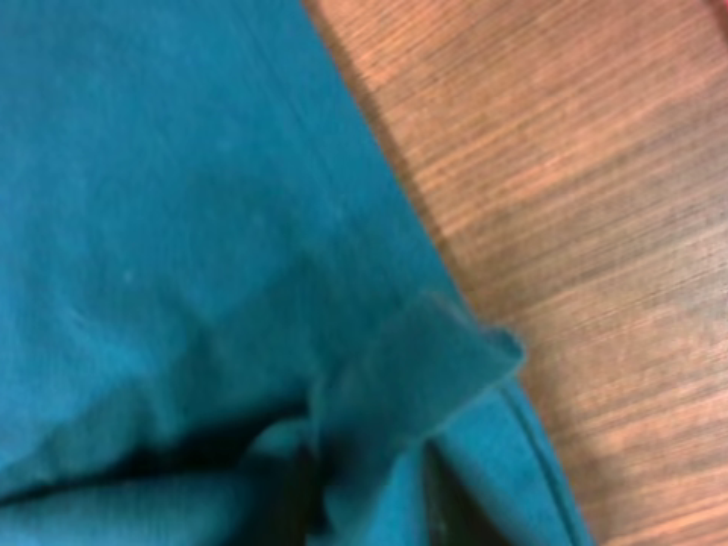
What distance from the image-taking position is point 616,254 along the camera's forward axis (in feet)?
0.47

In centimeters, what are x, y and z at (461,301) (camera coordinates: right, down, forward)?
(3.1, 0.9, 15.7)

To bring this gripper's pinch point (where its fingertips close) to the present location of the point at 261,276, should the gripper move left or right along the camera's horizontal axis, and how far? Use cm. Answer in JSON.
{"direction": "left", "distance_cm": 3.7}

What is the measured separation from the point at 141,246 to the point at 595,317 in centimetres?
15.3

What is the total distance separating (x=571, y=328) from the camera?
152mm

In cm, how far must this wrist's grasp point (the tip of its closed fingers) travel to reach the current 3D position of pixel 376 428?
7.4

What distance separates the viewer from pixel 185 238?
170 mm

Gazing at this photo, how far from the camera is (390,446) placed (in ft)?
0.54

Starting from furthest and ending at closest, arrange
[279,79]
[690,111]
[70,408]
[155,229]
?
[70,408]
[155,229]
[279,79]
[690,111]

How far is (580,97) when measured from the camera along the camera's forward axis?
0.14m

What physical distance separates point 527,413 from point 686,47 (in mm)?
116

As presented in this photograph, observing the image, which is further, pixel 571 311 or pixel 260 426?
pixel 260 426

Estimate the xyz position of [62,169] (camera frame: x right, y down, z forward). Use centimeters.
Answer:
(-10.4, -3.6, 17.2)

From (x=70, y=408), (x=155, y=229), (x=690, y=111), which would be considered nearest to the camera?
(x=690, y=111)

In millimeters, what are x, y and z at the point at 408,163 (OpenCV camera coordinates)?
(14, -33, 150)

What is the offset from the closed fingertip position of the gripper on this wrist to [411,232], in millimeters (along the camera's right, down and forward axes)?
(13, -47, 59)

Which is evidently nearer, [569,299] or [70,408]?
[569,299]

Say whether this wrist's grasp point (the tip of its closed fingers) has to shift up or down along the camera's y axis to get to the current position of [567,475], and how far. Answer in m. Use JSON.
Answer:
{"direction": "down", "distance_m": 0.034}

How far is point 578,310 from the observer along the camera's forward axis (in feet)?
0.49

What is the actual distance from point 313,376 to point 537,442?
79 mm

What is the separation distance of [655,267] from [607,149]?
3.8 cm

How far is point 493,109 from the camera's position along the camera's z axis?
0.462 ft

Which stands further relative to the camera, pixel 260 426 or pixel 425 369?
pixel 260 426

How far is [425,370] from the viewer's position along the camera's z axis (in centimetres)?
15.9

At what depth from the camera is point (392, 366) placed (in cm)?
16.2

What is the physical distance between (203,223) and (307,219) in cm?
3.6

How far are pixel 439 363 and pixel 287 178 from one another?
0.08 meters
